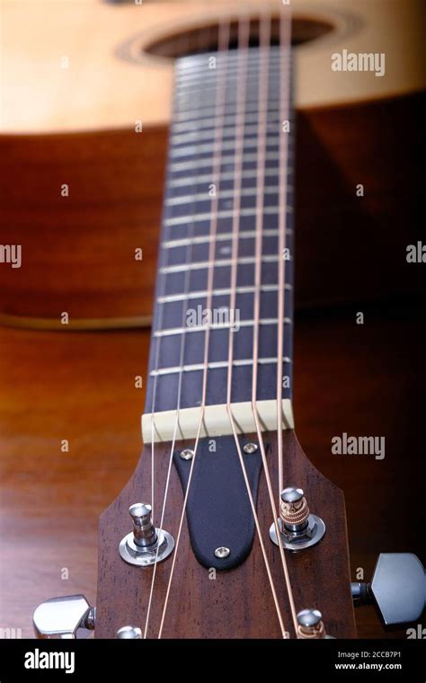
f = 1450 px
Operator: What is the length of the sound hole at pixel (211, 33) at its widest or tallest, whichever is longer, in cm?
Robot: 9.9
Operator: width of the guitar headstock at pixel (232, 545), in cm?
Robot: 7.0
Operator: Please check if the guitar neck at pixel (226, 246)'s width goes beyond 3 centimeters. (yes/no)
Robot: Yes
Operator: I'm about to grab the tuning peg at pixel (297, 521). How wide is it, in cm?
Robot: 1.4
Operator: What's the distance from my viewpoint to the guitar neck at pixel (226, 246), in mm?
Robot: 571
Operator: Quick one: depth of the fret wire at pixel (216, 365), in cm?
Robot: 48.9
